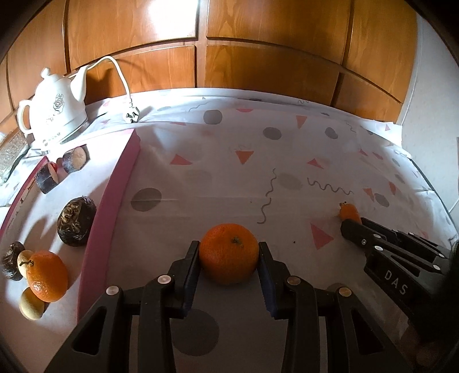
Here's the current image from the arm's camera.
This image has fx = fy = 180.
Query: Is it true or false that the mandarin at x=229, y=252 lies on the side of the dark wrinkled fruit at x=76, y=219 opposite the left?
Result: True
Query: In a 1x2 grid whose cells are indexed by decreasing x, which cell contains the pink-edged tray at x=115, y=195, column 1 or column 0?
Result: Column 1
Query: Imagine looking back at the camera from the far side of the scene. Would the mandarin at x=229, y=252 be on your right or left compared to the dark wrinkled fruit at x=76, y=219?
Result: Left
